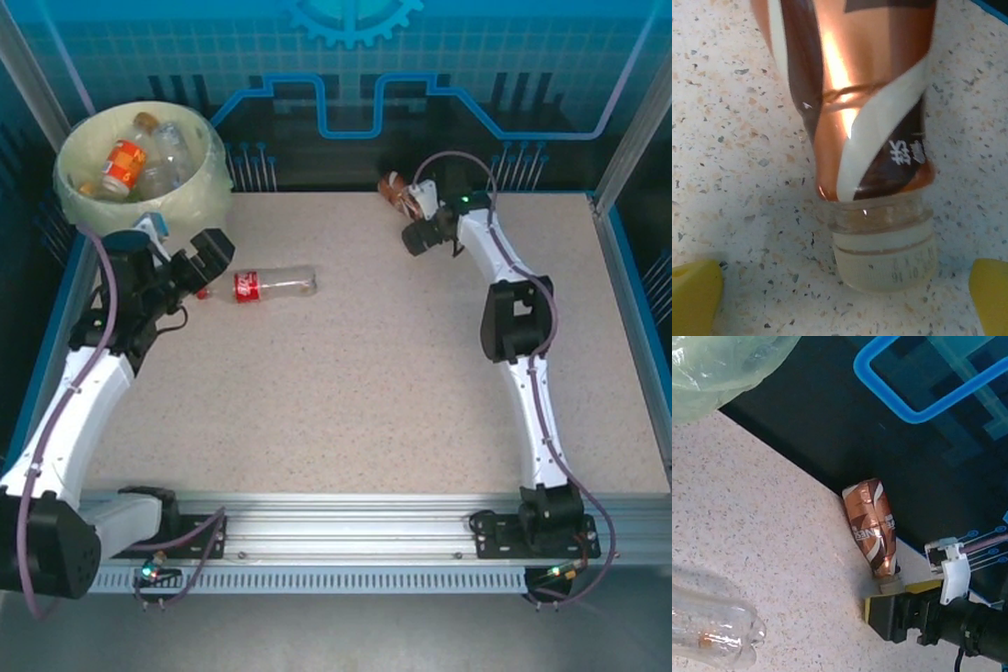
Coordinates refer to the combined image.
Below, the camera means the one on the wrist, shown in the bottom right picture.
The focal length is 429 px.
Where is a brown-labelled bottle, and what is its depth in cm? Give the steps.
Pixel: (871, 524)
Endpoints: (858, 544), (895, 532)
Span in pixels = sqrt((895 - 858)^2 + (544 - 532)^2) = 39 px
Physical span ≈ 5.4 cm
Distance = focal length * physical span / span in pixels = 429 * 5.4 / 39 = 59.4 cm
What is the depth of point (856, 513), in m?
0.59
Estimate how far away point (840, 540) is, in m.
0.60
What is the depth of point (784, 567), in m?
0.50
